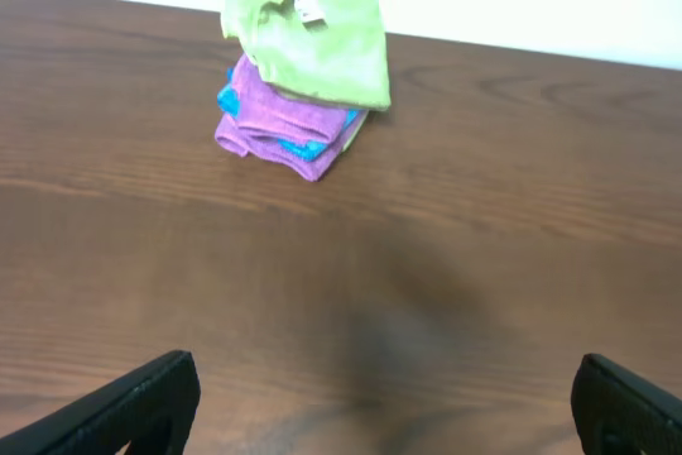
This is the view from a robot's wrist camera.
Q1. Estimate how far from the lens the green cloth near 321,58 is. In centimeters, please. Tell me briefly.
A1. Somewhere near 39.9 cm.

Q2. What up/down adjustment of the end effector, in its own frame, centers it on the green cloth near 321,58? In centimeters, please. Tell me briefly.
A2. Target offset 4.5 cm up.

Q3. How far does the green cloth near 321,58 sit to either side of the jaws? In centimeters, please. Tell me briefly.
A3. I'd say 5.9 cm left.

